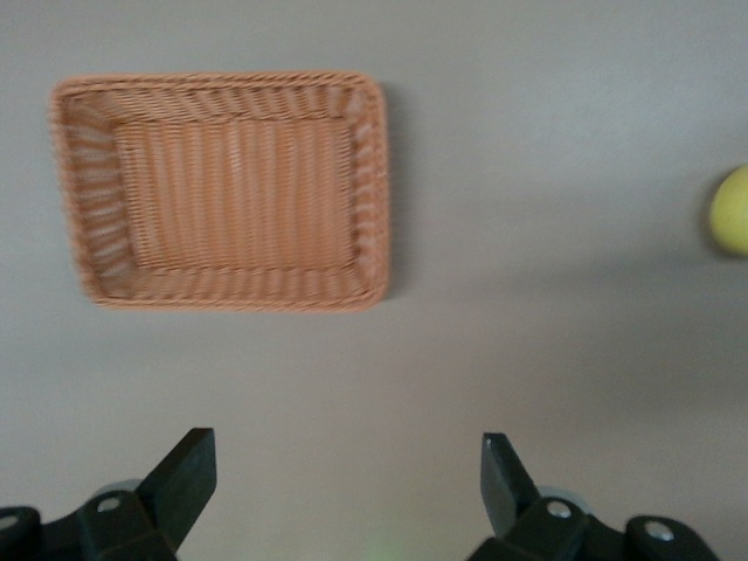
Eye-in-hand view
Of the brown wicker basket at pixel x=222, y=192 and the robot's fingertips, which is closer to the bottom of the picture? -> the robot's fingertips
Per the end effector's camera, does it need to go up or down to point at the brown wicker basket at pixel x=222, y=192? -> up
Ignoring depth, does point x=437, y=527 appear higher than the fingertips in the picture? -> no
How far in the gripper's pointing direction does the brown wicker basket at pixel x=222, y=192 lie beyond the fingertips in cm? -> 37.9
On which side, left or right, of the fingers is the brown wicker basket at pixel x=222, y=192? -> left
